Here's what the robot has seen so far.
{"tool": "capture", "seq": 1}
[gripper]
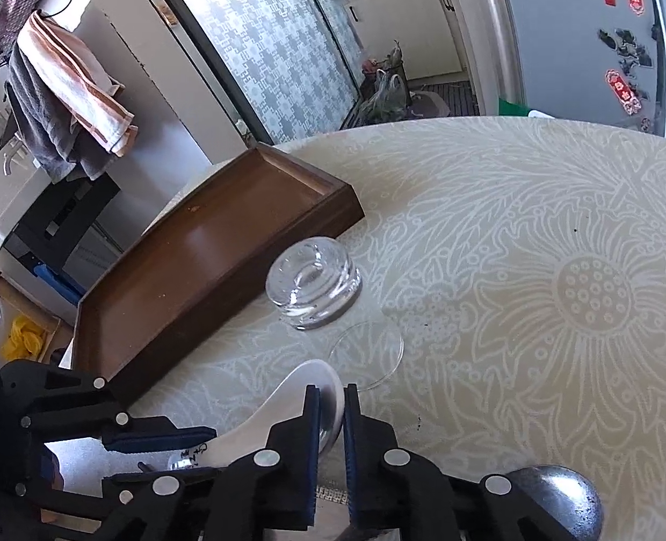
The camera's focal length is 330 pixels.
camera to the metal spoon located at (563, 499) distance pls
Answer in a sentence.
The range from the camera to the metal spoon located at (563, 499) is 2.7in.
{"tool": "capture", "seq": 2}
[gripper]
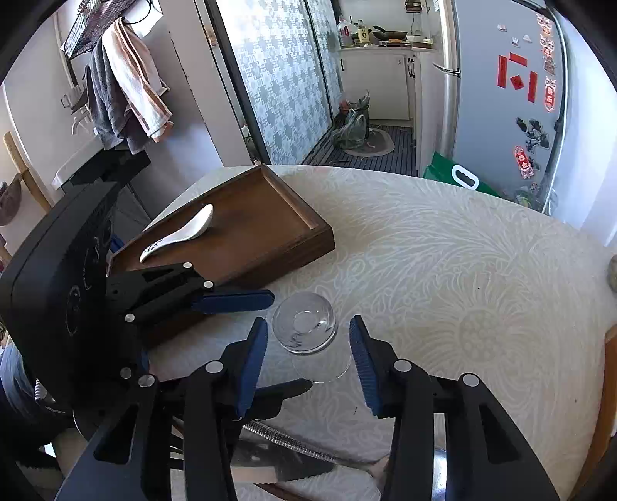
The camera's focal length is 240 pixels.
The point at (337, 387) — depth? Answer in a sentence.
In this image, the depth of the point at (337, 387) is roughly 5.8in.
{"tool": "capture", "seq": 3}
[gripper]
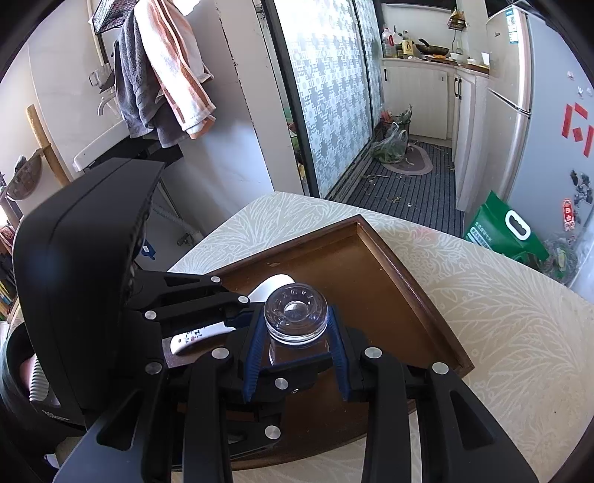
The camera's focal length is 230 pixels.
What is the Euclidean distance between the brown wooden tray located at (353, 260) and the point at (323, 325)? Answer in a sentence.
The brown wooden tray located at (353, 260) and the point at (323, 325) are 4.5in apart.
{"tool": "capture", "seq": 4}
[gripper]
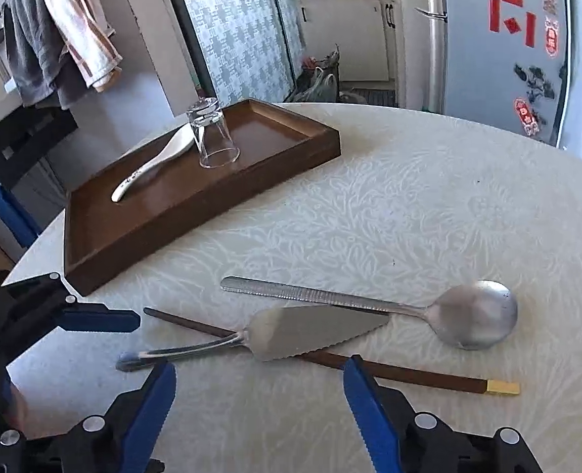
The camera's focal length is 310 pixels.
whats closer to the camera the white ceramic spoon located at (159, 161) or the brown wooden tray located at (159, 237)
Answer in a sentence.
Of the white ceramic spoon located at (159, 161) and the brown wooden tray located at (159, 237), the lower depth value goes to the brown wooden tray.
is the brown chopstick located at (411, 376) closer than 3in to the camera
Nope.
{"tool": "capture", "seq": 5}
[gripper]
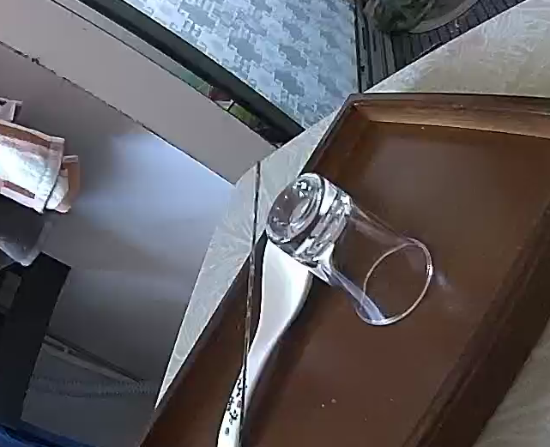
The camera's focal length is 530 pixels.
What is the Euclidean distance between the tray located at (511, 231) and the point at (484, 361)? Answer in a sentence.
The estimated distance from the point at (484, 361) to the tray located at (511, 231) is 2.5in.
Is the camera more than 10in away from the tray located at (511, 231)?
Nope.
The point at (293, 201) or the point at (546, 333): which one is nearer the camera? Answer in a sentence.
Comparing the point at (293, 201) with the point at (546, 333), the nearer to the camera is the point at (546, 333).
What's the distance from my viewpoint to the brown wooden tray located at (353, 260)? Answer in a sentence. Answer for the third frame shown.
The brown wooden tray located at (353, 260) sits 8.4in from the camera.
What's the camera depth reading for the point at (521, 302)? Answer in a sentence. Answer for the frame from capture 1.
Relative to the camera, the point at (521, 302) sits at a depth of 5.7in.
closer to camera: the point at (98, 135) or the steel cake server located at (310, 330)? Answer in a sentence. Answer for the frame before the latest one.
Comparing the point at (98, 135) with the steel cake server located at (310, 330), the nearer to the camera is the steel cake server located at (310, 330).
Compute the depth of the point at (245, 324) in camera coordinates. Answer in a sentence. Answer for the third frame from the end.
From where the picture was taken, the point at (245, 324) is about 5.7in away.
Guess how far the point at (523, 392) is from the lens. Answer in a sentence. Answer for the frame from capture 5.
The camera sees the point at (523, 392) at a depth of 6.7in.
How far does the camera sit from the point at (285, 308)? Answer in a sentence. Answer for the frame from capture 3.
By my estimate, the point at (285, 308) is 4.6in from the camera.
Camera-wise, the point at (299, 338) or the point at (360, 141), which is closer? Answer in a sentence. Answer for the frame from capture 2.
Between the point at (299, 338) and the point at (360, 141), the lens is nearest to the point at (299, 338).
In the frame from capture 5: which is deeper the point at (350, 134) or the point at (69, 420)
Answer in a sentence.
Comparing the point at (350, 134) with the point at (69, 420), the object at greater depth is the point at (69, 420).
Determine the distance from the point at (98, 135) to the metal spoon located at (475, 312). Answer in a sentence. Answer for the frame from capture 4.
From the point at (98, 135) to the metal spoon located at (475, 312) it is 41.5in.
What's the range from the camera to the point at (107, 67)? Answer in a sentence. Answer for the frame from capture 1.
Along the camera's viewing axis, the point at (107, 67) is 19.1in out.
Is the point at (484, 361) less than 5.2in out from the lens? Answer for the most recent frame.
Nope.
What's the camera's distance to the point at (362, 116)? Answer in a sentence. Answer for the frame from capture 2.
Relative to the camera, the point at (362, 116) sits at a depth of 54.3in.
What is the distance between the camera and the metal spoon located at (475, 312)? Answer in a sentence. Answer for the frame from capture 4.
The picture puts the metal spoon located at (475, 312) at a depth of 5.8in.
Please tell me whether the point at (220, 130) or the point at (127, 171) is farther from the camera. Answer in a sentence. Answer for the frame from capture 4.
Given the point at (220, 130) and the point at (127, 171), the farther one from the lens is the point at (127, 171).
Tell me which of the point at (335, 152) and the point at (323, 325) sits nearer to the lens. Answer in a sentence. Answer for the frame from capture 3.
Looking at the point at (335, 152) and the point at (323, 325), what sits nearer the lens is the point at (323, 325).
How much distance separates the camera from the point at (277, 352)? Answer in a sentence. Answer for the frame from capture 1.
By my estimate, the point at (277, 352) is 7.2in from the camera.
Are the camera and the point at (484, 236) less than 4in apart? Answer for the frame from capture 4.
Nope.
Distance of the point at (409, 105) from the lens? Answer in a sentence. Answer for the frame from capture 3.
Looking through the camera, the point at (409, 105) is about 54.5in away.
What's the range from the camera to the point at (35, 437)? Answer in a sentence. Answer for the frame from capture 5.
The distance between the camera and the point at (35, 437) comes out to 33.4in.
